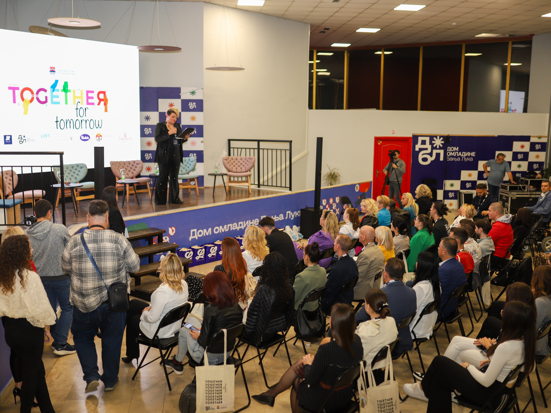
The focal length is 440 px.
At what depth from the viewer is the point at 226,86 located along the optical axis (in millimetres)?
10180

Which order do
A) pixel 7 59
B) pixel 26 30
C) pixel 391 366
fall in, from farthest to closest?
pixel 26 30 → pixel 7 59 → pixel 391 366

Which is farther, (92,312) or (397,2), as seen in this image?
(397,2)

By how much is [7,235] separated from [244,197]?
17.1 ft

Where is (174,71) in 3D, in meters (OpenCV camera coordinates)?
(-2.18, -2.92, 9.45)

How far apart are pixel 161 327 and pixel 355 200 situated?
327 inches

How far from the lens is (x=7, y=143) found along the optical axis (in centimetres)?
680

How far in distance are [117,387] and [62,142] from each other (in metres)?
5.32

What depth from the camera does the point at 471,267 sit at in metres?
4.65

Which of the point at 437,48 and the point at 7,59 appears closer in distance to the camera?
the point at 7,59

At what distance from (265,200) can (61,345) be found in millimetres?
4896

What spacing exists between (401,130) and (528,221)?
24.2 ft

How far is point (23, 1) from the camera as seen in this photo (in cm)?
861

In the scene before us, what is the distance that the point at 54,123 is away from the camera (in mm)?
7438

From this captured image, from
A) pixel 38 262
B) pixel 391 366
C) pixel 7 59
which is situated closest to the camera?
pixel 391 366

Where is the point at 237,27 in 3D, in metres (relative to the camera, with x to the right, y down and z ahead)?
(-0.88, -4.14, 10.13)

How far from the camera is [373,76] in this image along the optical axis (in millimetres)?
14578

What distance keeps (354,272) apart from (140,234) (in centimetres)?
319

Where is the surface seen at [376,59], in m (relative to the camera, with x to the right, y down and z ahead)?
(3.37, -4.88, 14.58)

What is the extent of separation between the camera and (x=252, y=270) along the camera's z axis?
458cm

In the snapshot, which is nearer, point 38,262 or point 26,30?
point 38,262

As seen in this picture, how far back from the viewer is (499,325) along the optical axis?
3.73 meters

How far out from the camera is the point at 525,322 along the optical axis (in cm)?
272
